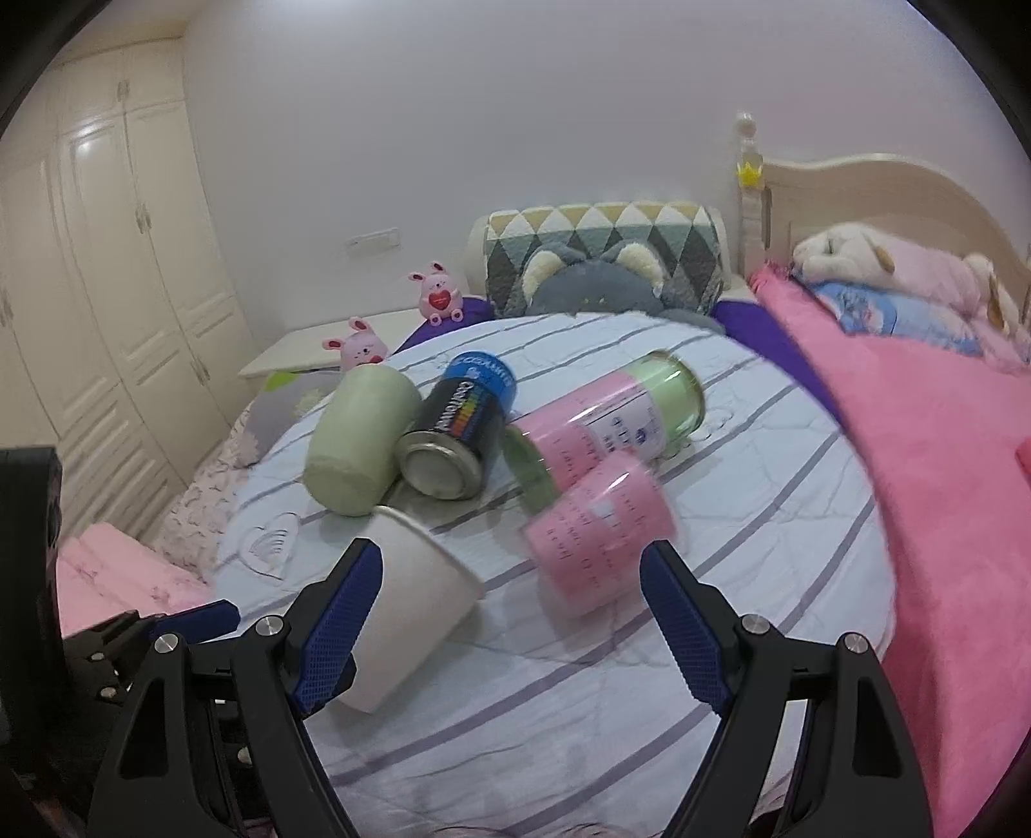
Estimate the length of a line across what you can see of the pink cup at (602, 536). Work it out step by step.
Physical span ≈ 6.5 cm
Opposite edges: (549, 581), (660, 488)
Span in the image = √((660 − 549)² + (581 − 488)²) = 145 px
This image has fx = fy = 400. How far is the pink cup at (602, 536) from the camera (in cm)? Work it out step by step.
Depth = focal length × physical span ÷ span in the image = 400 × 6.5 ÷ 145 = 17.9 cm
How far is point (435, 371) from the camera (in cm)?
43.7
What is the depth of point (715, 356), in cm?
36.8
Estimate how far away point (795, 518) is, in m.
0.202
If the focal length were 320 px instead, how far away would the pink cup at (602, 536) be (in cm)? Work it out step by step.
Depth = focal length × physical span ÷ span in the image = 320 × 6.5 ÷ 145 = 14.3 cm
